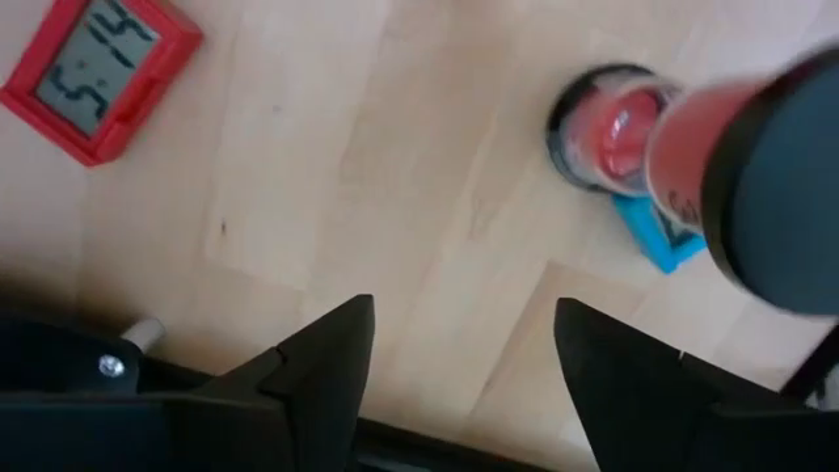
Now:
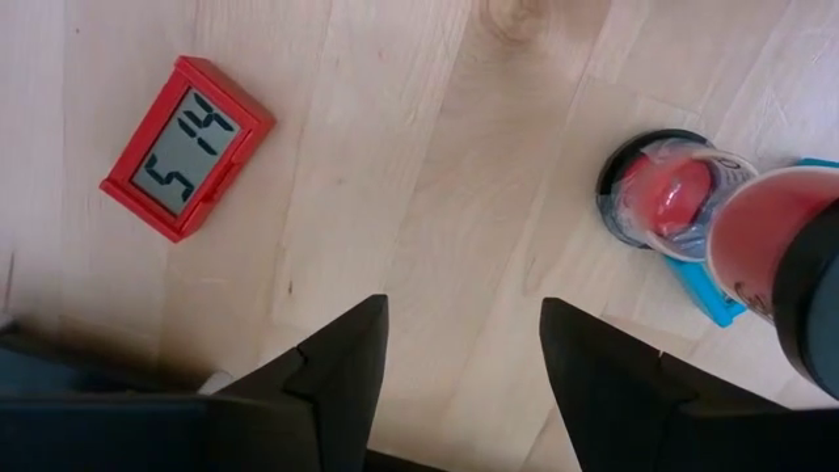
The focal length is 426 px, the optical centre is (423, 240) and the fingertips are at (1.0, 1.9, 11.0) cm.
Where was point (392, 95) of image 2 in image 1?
[332, 11]
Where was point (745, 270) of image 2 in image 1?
[677, 179]
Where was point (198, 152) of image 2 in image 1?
[112, 64]
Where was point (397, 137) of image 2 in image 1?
[339, 59]
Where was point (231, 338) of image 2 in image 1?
[160, 282]
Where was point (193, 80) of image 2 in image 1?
out of view
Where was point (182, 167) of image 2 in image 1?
[94, 80]
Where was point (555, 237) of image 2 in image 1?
[503, 177]
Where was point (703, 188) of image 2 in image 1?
[650, 119]
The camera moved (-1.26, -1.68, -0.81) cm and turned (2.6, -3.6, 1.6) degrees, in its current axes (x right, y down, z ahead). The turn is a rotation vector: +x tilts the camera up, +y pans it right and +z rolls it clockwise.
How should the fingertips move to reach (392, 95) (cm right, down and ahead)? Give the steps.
In image 1: (332, 11)
Lens distortion: small
Corrected for the turn = (332, 11) rotated by (-2.6, 3.6, -1.6) degrees = (356, 40)
Parallax in y = 40 - 95 = -55 px
Pixels from centre = 40 - 240 = -200 px
Depth = (focal length × move down - pixels from centre × move ahead) / parallax = (426 × (-1.68) - (-200) × (-0.81)) / (-55) = (-715.68 - 162) / (-55) = -877.68 / (-55) = 16.0 cm
Right of the camera = (x - centre x) × depth / focal length = (392 - 423) × 16.0 / 426 = -1.2 cm
Down from the camera = (y - centre y) × depth / focal length = (95 - 240) × 16.0 / 426 = -5.4 cm
From the fingertips = (right, down, depth) - fingertips = (-1.2, -5.4, 16.0) - (1.0, 1.9, 11.0) = (-2.2, -7.3, 5.0) cm
Would the fingertips close on that exact spot? no
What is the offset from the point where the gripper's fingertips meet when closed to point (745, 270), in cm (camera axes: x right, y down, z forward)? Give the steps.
In image 1: (677, 179)
Lens distortion: small
Corrected for the turn = (677, 179) rotated by (-2.6, 3.6, -1.6) degrees = (711, 189)
Parallax in y = 189 - 270 = -81 px
Pixels from centre = 189 - 240 = -51 px
Depth = (focal length × move down - pixels from centre × move ahead) / parallax = (426 × (-1.68) - (-51) × (-0.81)) / (-81) = (-715.68 - 41.31) / (-81) = -756.99 / (-81) = 9.3 cm
Right of the camera = (x - centre x) × depth / focal length = (745 - 423) × 9.3 / 426 = 7.0 cm
Down from the camera = (y - centre y) × depth / focal length = (270 - 240) × 9.3 / 426 = 0.7 cm
From the fingertips = (right, down, depth) - fingertips = (7.0, 0.7, 9.3) - (1.0, 1.9, 11.0) = (6.0, -1.2, -1.7) cm
Would the fingertips close on that exact spot? no
